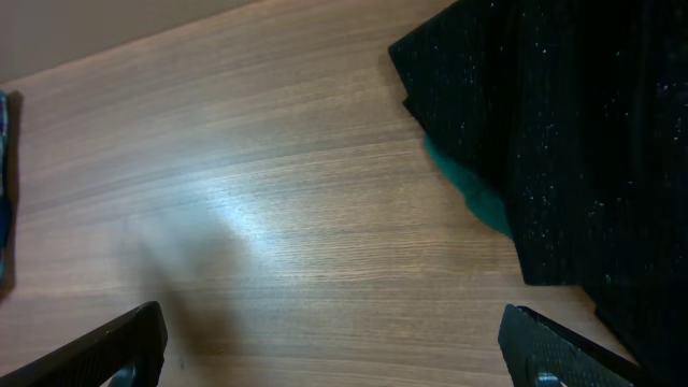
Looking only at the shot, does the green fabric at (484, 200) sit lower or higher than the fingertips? Higher.
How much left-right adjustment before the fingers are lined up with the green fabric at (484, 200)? Right 14.1 centimeters.
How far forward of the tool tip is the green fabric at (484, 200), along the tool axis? Approximately 24.1 centimeters.
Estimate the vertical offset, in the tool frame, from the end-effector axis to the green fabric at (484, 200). Down 8.0 centimeters.
